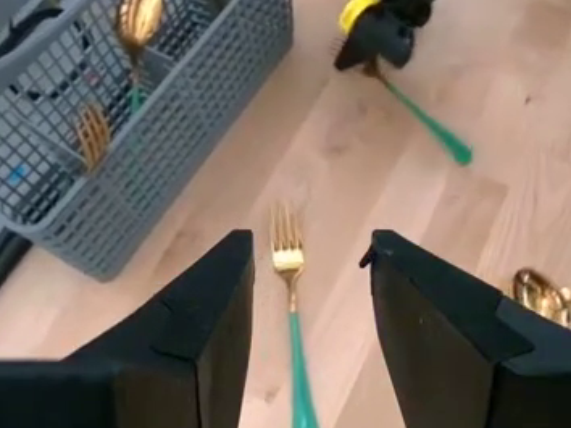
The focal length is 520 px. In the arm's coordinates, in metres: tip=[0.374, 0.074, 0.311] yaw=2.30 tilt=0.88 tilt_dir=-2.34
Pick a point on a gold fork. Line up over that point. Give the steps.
Gold fork: pixel (287, 234)
Where the gripper would land: (325, 409)
Error right in the image ≈ -0.024 m
Error up in the image ≈ 0.137 m
Image right, in the arm's axes = (cos(yaw), sin(yaw)) = (cos(2.30), sin(2.30)) = (-0.666, 0.746)
Image up, in the arm's axes = (-sin(yaw), cos(yaw)) = (-0.746, -0.666)
Move = error right × image right + error up × image up = -0.024 × (-0.666, 0.746) + 0.137 × (-0.746, -0.666) = (-0.086, -0.109) m
Goal = tip + move = (0.374, 0.074) + (-0.086, -0.109) = (0.288, -0.035) m
Distance to move = √((-0.086)² + (-0.109)²) = 0.139 m
Lined up before the move (within 0.02 m)? 0.139 ≥ 0.02, so no
